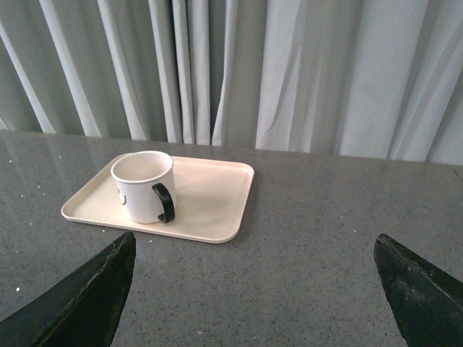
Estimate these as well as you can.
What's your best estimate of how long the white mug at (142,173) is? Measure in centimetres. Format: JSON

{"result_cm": 11.9}

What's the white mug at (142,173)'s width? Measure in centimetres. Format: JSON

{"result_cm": 8.3}

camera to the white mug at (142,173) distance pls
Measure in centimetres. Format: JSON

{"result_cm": 49.5}

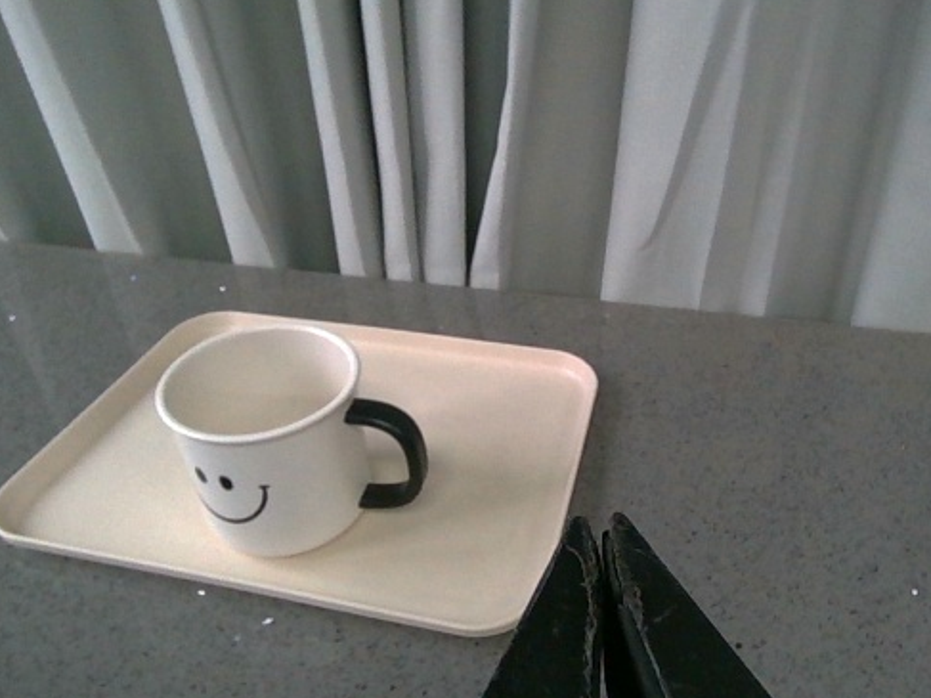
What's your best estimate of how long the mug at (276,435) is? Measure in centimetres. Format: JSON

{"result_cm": 11.9}

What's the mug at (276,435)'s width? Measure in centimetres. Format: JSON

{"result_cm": 8.4}

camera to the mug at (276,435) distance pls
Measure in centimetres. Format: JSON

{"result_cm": 33.3}

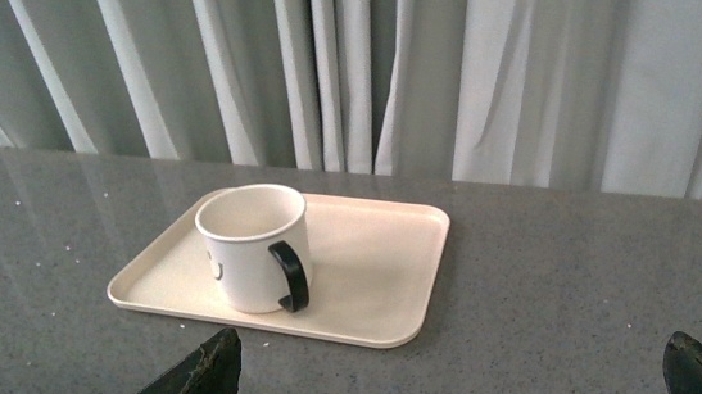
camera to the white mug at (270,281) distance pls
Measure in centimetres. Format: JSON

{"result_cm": 43.8}

